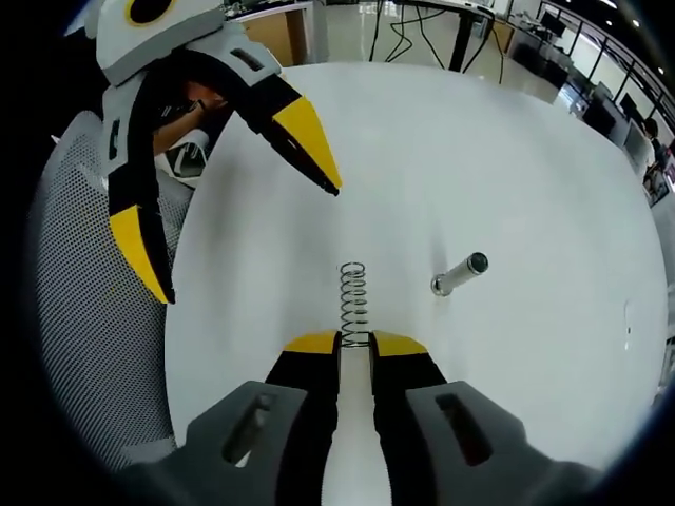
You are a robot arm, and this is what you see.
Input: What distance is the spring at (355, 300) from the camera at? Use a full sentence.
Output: The spring at (355, 300) sits 15.2 centimetres from the camera.
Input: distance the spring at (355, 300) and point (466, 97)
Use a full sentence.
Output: The 3D distance between the spring at (355, 300) and point (466, 97) comes to 35.0 centimetres.
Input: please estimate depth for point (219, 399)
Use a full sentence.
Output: Judging by eye, point (219, 399) is 11.8 centimetres from the camera.
